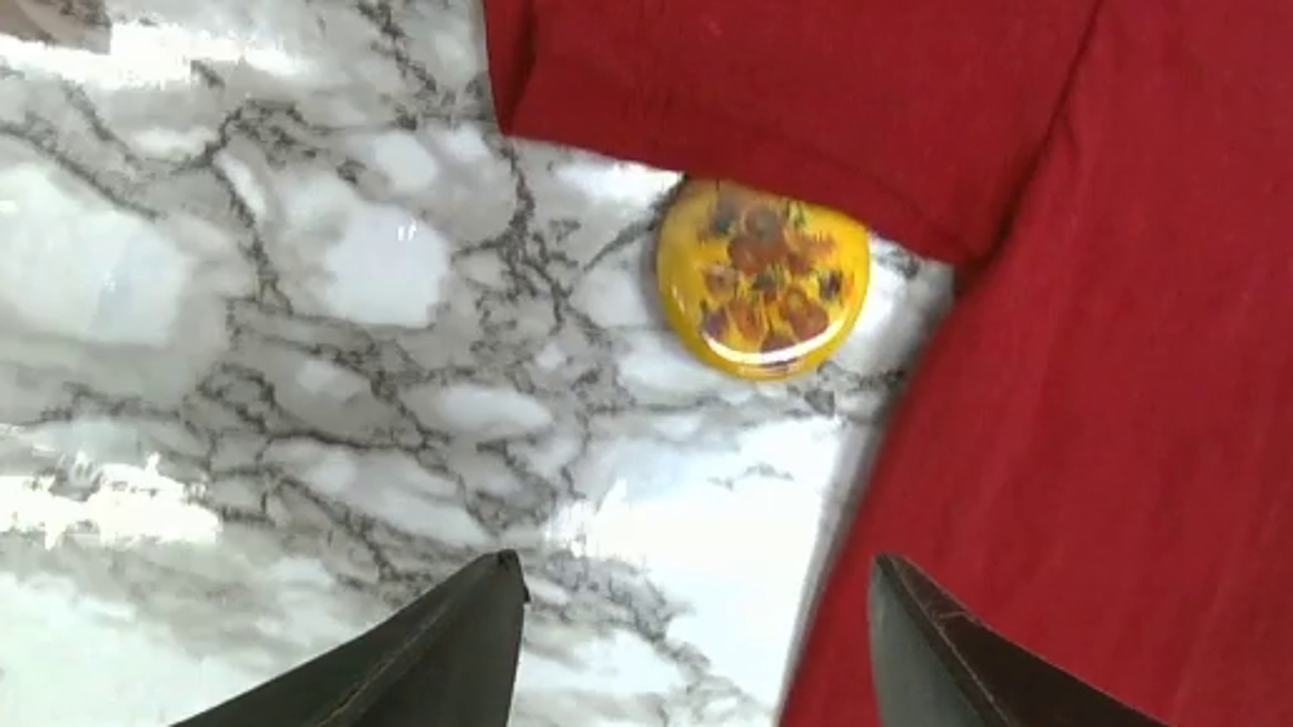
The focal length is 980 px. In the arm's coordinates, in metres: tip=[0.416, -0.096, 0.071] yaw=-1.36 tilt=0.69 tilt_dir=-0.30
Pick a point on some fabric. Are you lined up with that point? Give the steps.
Fabric: pixel (1209, 447)
Spot straight below the gripper: (605, 481)
Error right in the image ≈ 0.154 m
Error up in the image ≈ -0.010 m, after correcting for the viewing angle (in raw pixels, the point is above the landing spot)
Image right, in the arm's axes = (cos(yaw), sin(yaw)) = (cos(-1.36), sin(-1.36)) = (0.209, -0.978)
Image up, in the arm's axes = (-sin(yaw), cos(yaw)) = (0.978, 0.209)
Move = error right × image right + error up × image up = 0.154 × (0.209, -0.978) + (-0.010) × (0.978, 0.209) = (0.022, -0.153) m
New position = tip + move = (0.416, -0.096) + (0.022, -0.153) = (0.438, -0.249) m
Distance to move = √(0.022² + (-0.153)²) = 0.155 m
Lined up (within 0.02 m)? 0.155 ≥ 0.02, so no
